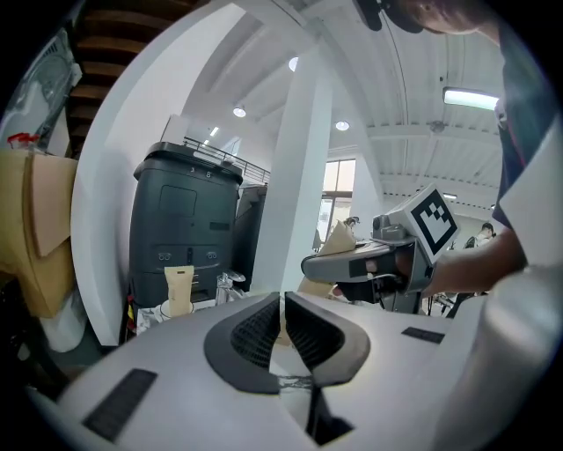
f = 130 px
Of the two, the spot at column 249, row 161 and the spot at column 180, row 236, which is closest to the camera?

the spot at column 180, row 236

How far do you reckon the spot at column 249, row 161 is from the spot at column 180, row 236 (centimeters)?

617.0 cm

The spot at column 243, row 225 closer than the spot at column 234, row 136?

yes

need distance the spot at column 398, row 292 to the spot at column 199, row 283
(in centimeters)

77.0 cm

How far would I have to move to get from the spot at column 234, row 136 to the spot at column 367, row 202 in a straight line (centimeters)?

620.2 cm

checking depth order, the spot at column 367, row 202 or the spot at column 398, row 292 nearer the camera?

the spot at column 398, row 292

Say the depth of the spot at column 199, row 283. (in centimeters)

59.8 cm

